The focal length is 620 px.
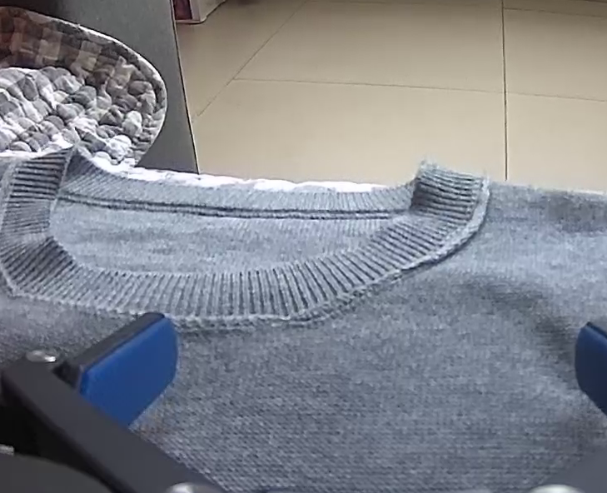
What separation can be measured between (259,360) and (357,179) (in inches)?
33.48

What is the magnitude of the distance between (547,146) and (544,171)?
0.281ft

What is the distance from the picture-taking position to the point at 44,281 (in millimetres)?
200

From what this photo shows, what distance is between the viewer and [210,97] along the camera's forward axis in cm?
129.1

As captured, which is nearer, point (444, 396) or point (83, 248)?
point (444, 396)

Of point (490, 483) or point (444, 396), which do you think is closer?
point (490, 483)

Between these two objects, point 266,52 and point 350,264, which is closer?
point 350,264

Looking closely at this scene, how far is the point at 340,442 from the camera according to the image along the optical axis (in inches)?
5.63

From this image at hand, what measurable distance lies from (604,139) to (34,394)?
44.37 inches

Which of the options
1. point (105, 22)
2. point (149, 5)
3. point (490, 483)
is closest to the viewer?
point (490, 483)

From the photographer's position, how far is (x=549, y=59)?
4.262 ft

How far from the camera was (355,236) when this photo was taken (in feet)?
0.69

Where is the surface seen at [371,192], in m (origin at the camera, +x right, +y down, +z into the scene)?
(0.027, -0.021, 0.241)

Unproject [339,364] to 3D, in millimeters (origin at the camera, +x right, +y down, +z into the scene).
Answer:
(9, 31, 162)

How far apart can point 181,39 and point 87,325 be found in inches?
60.96

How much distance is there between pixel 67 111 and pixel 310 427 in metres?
0.37

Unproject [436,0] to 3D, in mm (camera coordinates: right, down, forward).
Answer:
(380, -712, 1665)

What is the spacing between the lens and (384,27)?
151.1 centimetres

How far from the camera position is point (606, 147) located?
995 millimetres

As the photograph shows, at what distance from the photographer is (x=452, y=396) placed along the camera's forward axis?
15.0cm

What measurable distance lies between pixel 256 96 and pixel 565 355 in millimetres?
1182

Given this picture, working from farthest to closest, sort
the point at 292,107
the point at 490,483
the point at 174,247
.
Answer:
1. the point at 292,107
2. the point at 174,247
3. the point at 490,483

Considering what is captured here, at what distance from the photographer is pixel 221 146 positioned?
3.704 ft
